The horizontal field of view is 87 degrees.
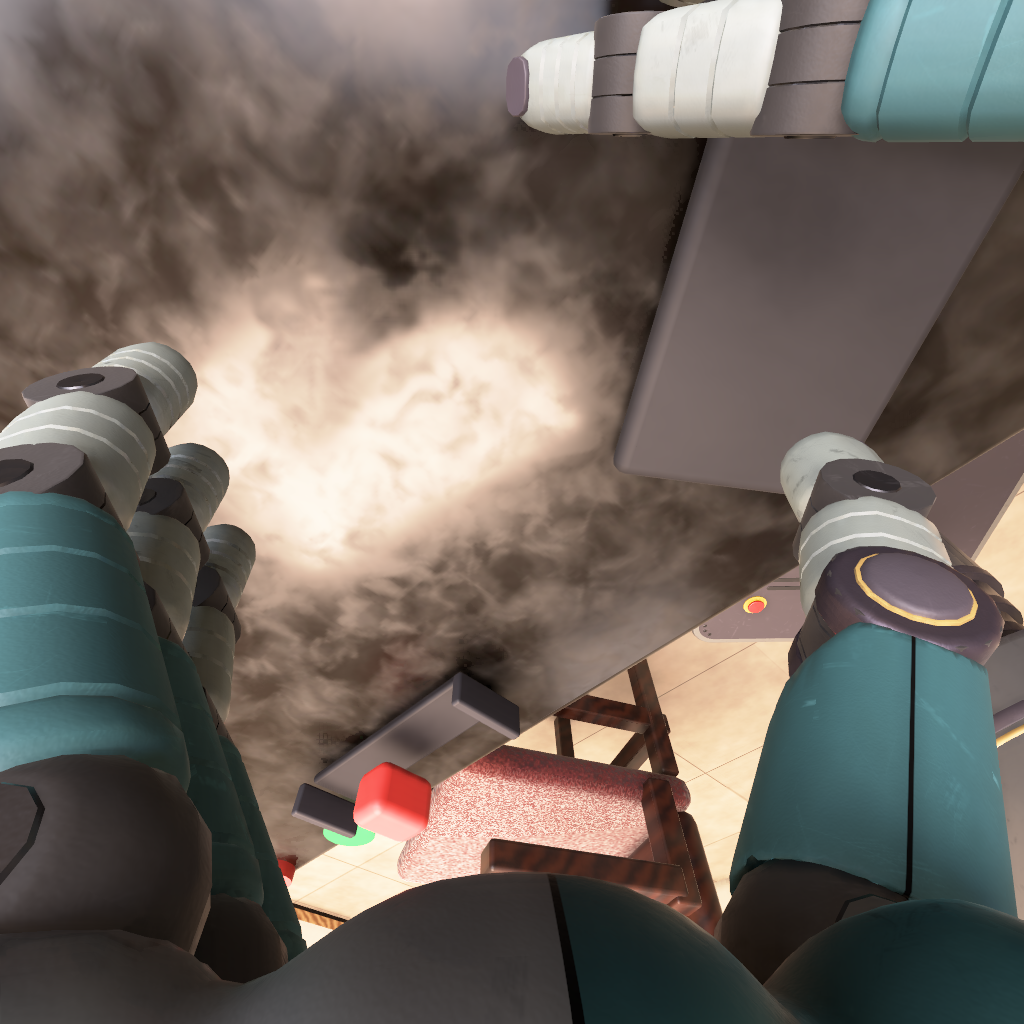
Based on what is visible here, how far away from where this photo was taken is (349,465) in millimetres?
345

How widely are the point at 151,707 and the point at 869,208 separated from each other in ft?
1.079

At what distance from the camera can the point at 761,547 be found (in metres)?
0.390

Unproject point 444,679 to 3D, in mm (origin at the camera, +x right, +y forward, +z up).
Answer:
(-59, 467, -146)

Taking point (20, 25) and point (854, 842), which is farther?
point (20, 25)

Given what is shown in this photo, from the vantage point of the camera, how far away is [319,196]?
26.0cm

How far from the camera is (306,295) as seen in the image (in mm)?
286

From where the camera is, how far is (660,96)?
0.462 feet

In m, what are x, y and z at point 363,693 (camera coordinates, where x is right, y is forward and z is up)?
(-0.132, 0.475, -0.161)

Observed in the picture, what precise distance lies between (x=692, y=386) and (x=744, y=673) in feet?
5.323

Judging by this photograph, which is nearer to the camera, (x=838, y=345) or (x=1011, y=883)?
(x=1011, y=883)

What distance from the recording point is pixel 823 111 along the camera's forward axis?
4.64 inches

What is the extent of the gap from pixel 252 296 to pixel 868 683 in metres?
0.314

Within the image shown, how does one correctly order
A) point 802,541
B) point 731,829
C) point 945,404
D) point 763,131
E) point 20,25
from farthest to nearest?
point 731,829 > point 945,404 > point 20,25 > point 802,541 > point 763,131

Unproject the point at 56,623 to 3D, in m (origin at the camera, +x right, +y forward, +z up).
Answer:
(-0.059, 0.069, -0.014)

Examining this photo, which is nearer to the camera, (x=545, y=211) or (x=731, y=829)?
(x=545, y=211)

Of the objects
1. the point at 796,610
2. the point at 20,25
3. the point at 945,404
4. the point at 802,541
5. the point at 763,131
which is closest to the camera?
the point at 763,131

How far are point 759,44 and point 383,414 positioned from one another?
24.9cm

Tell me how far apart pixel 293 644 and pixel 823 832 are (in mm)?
428

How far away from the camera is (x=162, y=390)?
0.525ft

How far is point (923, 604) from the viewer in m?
0.113

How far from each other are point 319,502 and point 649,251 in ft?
0.830

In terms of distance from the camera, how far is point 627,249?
27.6 cm
